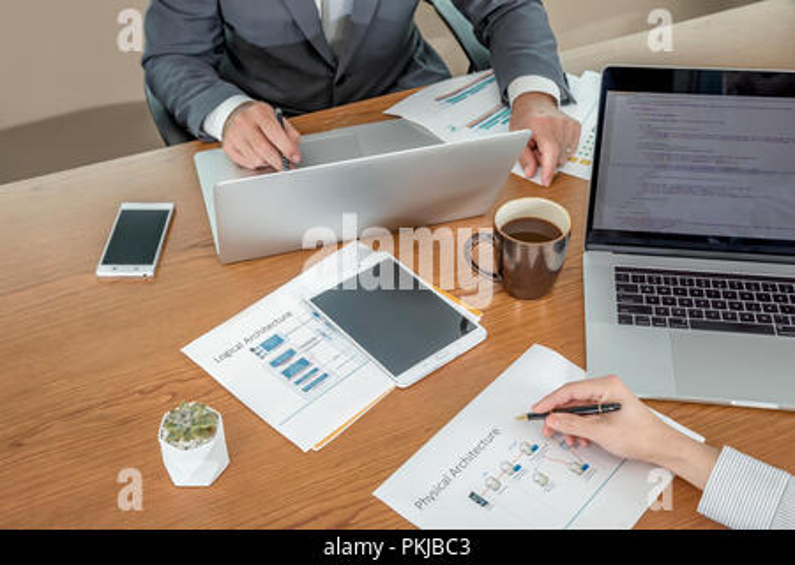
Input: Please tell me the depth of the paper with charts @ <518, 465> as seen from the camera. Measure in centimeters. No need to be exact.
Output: 99 centimeters
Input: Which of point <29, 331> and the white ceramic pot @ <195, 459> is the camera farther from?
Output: Point <29, 331>
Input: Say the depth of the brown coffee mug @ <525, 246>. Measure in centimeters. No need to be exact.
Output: 108 centimeters
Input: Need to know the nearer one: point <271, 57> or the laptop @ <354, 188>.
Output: The laptop @ <354, 188>
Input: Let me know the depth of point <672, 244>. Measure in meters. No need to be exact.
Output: 1.12 meters
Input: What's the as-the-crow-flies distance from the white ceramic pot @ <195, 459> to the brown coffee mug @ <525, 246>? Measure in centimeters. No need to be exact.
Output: 36 centimeters
